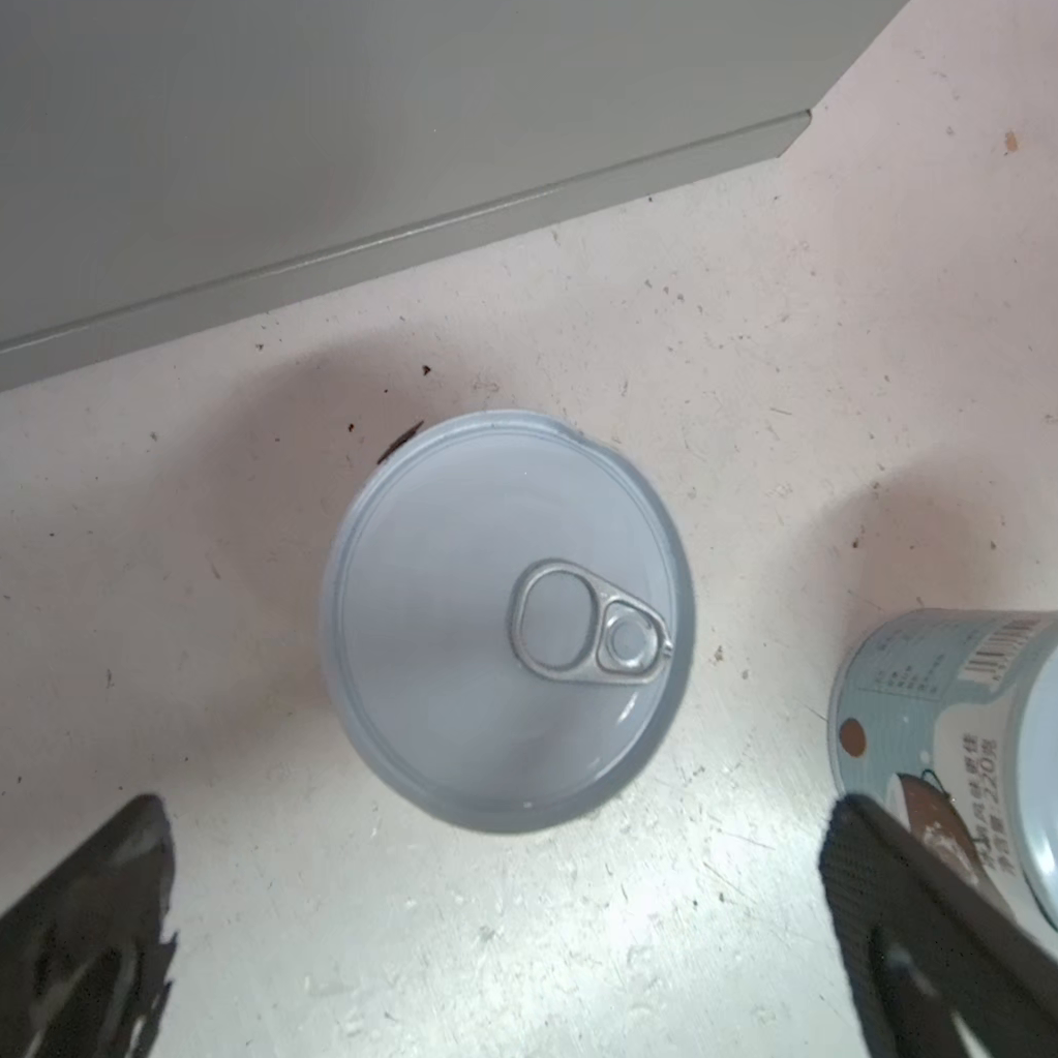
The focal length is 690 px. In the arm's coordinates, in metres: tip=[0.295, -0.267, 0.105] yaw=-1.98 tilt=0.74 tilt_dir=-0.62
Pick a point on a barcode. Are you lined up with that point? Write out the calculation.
Barcode: pixel (987, 665)
Going straight down, the gripper lands at: (459, 790)
Offset right in the image: about 0.127 m
Offset up in the image: about 0.019 m
Image right, in the arm's axes = (cos(yaw), sin(yaw)) = (cos(-1.98), sin(-1.98)) = (-0.398, -0.917)
Image up, in the arm's axes = (-sin(yaw), cos(yaw)) = (0.917, -0.398)
Move = offset right * image right + offset up * image up = 0.127 * (-0.398, -0.917) + 0.019 * (0.917, -0.398) = (-0.033, -0.124) m
Target = tip + move = (0.295, -0.267) + (-0.033, -0.124) = (0.262, -0.391) m
Length of the move = sqrt((-0.033)^2 + (-0.124)^2) = 0.128 m
Lined up (within 0.02 m)? 0.128 >= 0.02, so no
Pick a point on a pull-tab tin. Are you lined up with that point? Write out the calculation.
Pull-tab tin: pixel (629, 643)
Going straight down, the gripper lands at: (459, 790)
Offset right in the image: about 0.034 m
Offset up in the image: about 0.025 m
Image right, in the arm's axes = (cos(yaw), sin(yaw)) = (cos(-1.98), sin(-1.98)) = (-0.398, -0.917)
Image up, in the arm's axes = (-sin(yaw), cos(yaw)) = (0.917, -0.398)
Move = offset right * image right + offset up * image up = 0.034 * (-0.398, -0.917) + 0.025 * (0.917, -0.398) = (0.009, -0.041) m
Target = tip + move = (0.295, -0.267) + (0.009, -0.041) = (0.304, -0.308) m
Length of the move = sqrt(0.009^2 + (-0.041)^2) = 0.042 m
Lined up (within 0.02 m)? 0.042 >= 0.02, so no
